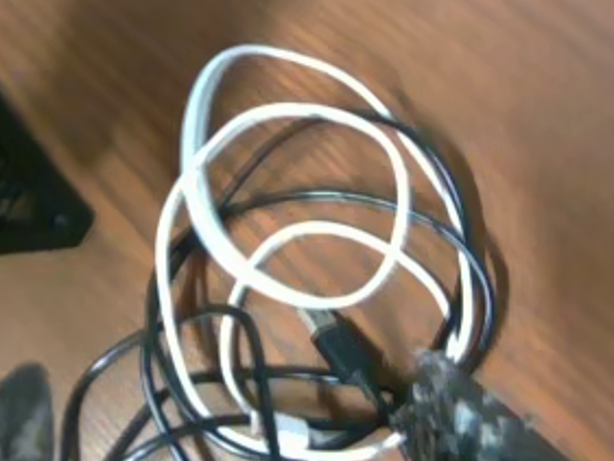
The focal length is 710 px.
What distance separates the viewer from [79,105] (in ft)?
1.07

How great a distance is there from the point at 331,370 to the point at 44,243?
0.12 m

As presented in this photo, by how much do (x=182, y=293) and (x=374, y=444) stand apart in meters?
0.10

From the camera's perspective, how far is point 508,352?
0.28m

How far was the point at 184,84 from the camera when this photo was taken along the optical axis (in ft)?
1.06

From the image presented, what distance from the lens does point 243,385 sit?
0.29 metres

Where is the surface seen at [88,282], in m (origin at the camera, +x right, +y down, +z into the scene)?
(-0.096, 0.023, 0.304)

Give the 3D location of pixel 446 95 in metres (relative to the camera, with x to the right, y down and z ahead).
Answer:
(0.059, -0.058, 0.309)

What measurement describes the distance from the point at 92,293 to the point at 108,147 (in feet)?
0.22

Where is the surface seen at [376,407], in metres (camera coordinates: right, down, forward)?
(0.025, 0.066, 0.276)

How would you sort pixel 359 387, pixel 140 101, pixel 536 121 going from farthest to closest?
pixel 140 101
pixel 536 121
pixel 359 387

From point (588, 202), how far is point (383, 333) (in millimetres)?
95

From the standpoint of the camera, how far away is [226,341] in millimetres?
289

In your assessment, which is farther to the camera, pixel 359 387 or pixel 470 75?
pixel 470 75

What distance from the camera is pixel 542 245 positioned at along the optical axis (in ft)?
0.95

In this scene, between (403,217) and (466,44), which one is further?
(466,44)

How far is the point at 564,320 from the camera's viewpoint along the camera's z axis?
0.28 meters

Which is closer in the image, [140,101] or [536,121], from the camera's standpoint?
[536,121]

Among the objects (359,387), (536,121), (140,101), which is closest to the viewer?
(359,387)

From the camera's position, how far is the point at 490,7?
0.32 meters

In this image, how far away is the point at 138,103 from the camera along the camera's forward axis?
0.32m

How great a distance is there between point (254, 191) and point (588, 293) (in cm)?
13.6

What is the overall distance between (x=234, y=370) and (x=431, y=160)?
117mm
